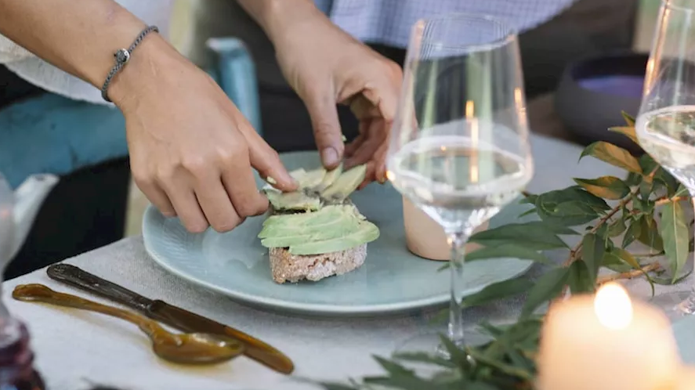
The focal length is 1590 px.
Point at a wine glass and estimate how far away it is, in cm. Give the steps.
Pixel: (460, 134)
Endpoints: (454, 341), (466, 14)
Apparent span = √((466 − 454)² + (341 − 14)²) = 327 px
True span ≈ 20.3 cm
Distance = focal length × true span / apparent span = 1590 × 20.3 / 327 = 98.7 cm
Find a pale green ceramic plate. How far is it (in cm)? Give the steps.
Pixel: (324, 297)
Endpoints: (147, 251), (526, 269)
Apparent span = √((526 − 147)² + (269 − 251)²) = 379 px
True span ≈ 28.2 cm
Distance = focal length × true span / apparent span = 1590 × 28.2 / 379 = 118.3 cm
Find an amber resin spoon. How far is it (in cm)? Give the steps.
Pixel: (152, 328)
Endpoints: (16, 287), (237, 356)
Apparent span = √((237 − 16)² + (356 − 287)²) = 232 px
True span ≈ 15.5 cm
Distance = focal length × true span / apparent span = 1590 × 15.5 / 232 = 106.2 cm
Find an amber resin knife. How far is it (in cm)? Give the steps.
Pixel: (169, 313)
Endpoints: (47, 267), (291, 363)
Apparent span = √((291 − 47)² + (363 − 267)²) = 262 px
True span ≈ 18.2 cm
Distance = focal length × true span / apparent span = 1590 × 18.2 / 262 = 110.5 cm
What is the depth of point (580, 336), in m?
0.90
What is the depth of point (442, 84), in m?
0.98
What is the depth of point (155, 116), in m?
1.18
